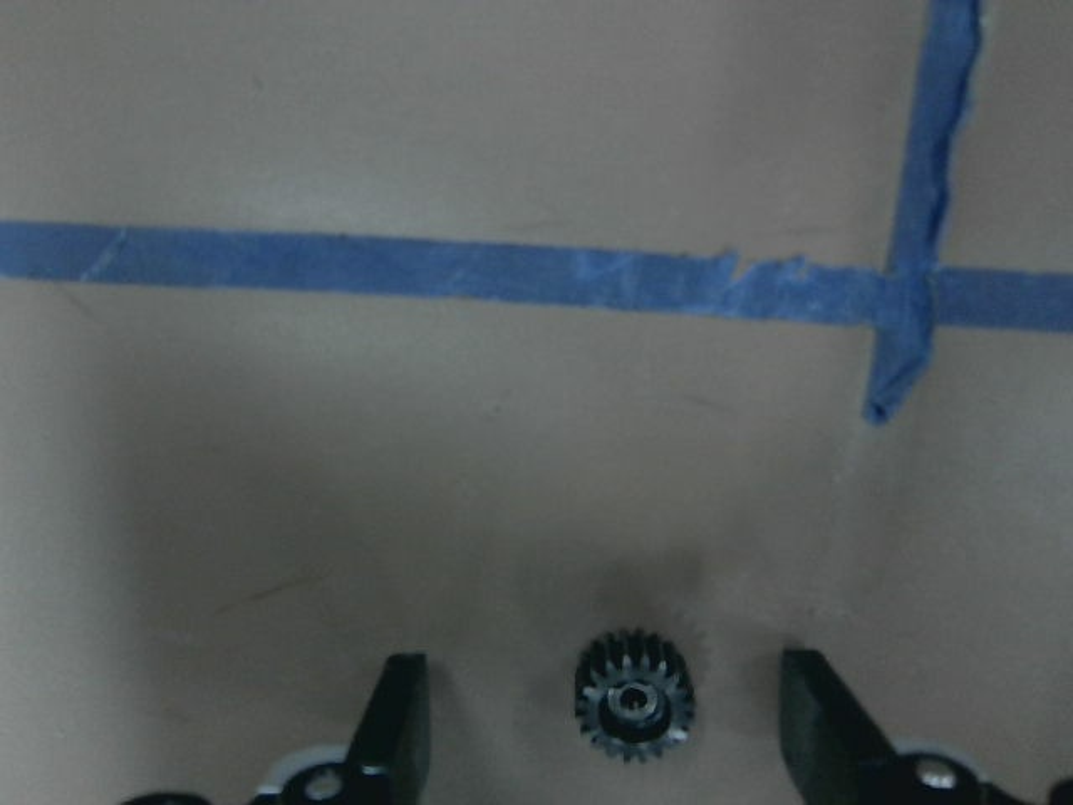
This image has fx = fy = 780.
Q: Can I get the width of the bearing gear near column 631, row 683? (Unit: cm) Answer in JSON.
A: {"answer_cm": 2.1}
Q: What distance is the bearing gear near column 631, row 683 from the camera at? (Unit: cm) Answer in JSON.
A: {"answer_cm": 14.2}
